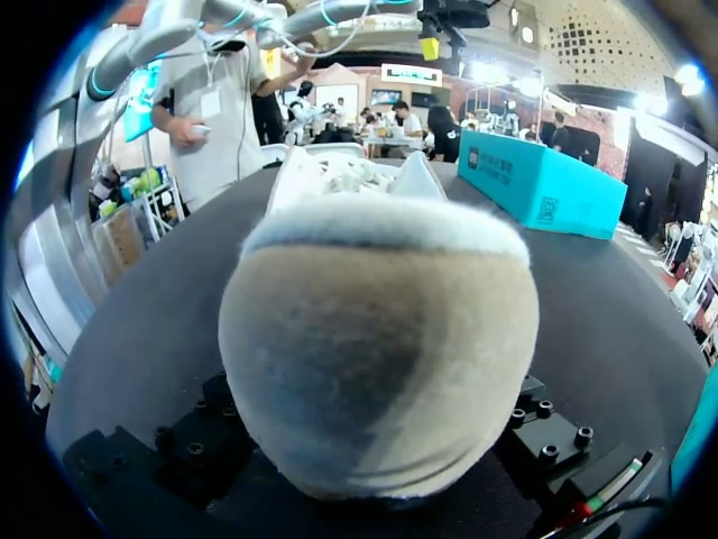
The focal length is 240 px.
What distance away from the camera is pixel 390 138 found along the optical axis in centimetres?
222.3

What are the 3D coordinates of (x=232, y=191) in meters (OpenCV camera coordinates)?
(-0.364, -0.217, 0.498)

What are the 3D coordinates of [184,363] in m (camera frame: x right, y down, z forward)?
(-0.143, 0.065, 0.126)

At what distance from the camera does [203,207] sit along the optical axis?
0.42 m

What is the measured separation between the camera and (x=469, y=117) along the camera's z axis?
12.335ft

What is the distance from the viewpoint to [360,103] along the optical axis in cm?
382.2

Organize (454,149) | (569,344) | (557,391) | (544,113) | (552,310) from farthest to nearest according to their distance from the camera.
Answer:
(544,113) → (454,149) → (552,310) → (569,344) → (557,391)

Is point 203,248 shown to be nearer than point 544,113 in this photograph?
Yes

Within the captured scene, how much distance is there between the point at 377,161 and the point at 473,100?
15.512ft

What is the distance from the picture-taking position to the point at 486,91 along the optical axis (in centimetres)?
324.3

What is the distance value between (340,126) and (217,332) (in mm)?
2872

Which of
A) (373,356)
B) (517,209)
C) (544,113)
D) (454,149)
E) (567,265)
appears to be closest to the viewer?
(373,356)

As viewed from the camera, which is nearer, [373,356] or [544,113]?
[373,356]

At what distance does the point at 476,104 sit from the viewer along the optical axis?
140.78 inches

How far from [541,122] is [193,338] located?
5.75 m

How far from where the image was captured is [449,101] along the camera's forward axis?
12.248ft

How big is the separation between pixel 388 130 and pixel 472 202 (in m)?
2.31

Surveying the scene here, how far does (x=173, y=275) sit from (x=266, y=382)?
0.938 ft

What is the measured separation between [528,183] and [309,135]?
319.1cm

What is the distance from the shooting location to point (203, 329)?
154 millimetres

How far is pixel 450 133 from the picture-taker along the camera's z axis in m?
1.52

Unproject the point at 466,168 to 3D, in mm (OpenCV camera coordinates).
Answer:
(238, -280, 540)
